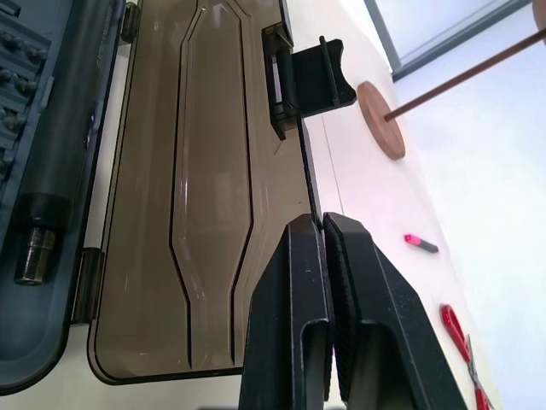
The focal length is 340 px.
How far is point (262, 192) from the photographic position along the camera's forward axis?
128 mm

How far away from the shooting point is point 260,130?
138mm

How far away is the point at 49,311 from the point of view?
123 millimetres

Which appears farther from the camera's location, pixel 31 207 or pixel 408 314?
pixel 31 207

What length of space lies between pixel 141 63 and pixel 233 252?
0.129m

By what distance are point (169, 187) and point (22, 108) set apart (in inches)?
2.68

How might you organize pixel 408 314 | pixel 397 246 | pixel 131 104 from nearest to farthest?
pixel 408 314 < pixel 131 104 < pixel 397 246

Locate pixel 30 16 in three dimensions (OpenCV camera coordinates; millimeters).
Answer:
(-115, -89, 158)

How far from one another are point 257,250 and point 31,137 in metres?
0.105

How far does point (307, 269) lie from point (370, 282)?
1.3 cm

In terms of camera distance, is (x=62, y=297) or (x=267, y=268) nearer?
(x=267, y=268)

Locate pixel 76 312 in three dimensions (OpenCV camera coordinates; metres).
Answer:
(-0.076, 0.042, 0.130)

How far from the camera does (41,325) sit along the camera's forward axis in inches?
4.74

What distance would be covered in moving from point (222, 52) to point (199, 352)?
13.5cm

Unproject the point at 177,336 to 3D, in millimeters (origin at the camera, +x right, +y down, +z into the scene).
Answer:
(-35, 50, 125)

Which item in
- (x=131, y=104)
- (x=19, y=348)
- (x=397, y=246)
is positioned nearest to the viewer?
(x=19, y=348)

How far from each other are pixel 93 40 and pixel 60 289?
0.128 m

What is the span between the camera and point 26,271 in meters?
0.120

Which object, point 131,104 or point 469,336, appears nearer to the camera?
point 131,104

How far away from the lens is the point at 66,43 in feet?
0.533

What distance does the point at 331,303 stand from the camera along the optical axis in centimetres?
6.4

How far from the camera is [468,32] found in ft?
2.582

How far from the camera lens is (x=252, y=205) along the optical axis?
128 millimetres
